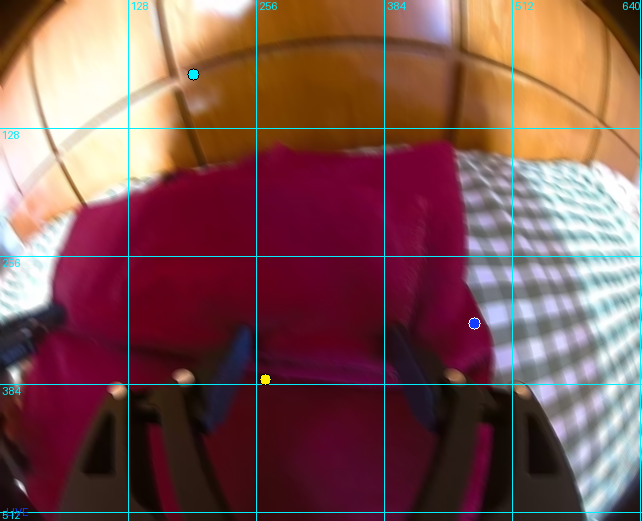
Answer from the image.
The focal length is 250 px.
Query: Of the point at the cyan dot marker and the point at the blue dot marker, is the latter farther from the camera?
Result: No.
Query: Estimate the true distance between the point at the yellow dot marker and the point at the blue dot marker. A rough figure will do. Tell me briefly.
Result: Roughly 11 cm in a straight line.
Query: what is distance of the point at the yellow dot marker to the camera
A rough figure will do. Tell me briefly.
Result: About 12 cm from the camera.
